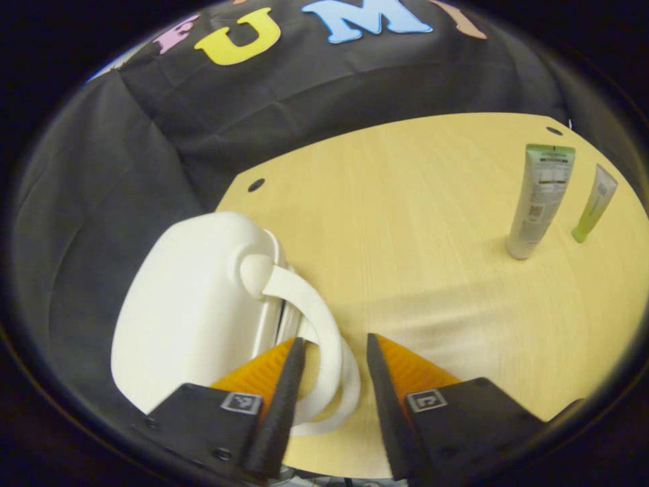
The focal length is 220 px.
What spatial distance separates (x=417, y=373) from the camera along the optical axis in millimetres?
85

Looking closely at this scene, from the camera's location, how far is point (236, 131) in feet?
2.646

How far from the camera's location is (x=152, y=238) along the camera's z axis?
0.754 meters

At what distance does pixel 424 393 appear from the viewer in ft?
0.207

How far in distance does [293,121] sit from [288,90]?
165 mm

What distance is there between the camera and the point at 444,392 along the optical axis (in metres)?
0.059

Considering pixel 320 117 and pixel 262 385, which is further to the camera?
pixel 320 117

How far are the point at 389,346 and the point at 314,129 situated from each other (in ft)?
2.942

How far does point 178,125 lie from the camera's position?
30.08 inches

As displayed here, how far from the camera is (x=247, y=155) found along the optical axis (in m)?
0.910

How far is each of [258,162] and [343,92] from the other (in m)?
0.538

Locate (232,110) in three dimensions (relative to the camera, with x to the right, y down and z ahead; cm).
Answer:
(-42.1, -67.4, 71.7)

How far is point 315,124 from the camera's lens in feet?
2.465

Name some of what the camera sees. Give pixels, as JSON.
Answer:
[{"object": "table", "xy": [414, 223]}, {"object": "slimmer lime tube", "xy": [593, 202]}, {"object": "larger pale green tube", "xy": [539, 199]}]

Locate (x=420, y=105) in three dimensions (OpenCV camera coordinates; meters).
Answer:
(0.356, -0.603, 0.593)

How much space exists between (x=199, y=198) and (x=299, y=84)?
0.854 meters

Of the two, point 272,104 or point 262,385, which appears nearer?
point 262,385
